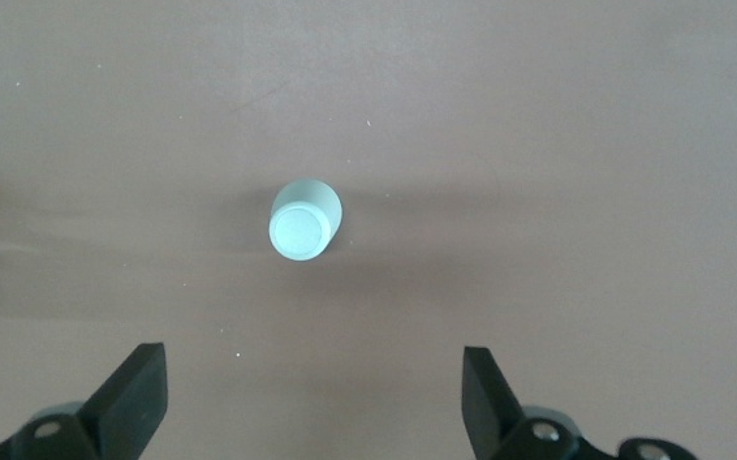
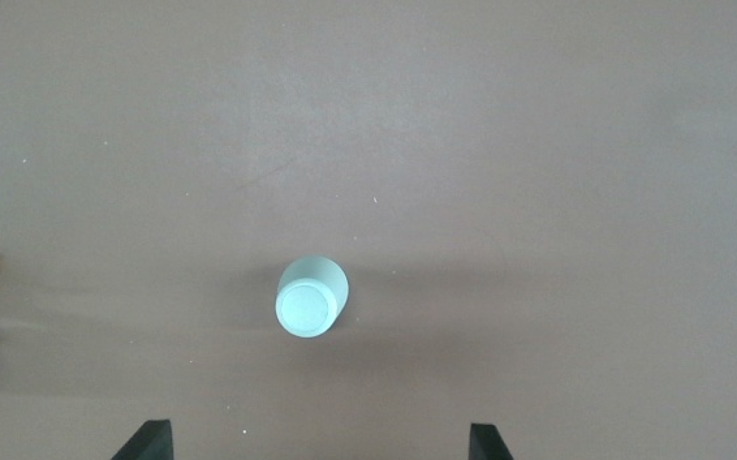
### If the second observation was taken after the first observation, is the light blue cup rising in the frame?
no

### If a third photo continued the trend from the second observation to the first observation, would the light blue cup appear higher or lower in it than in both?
higher

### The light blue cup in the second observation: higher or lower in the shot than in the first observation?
lower

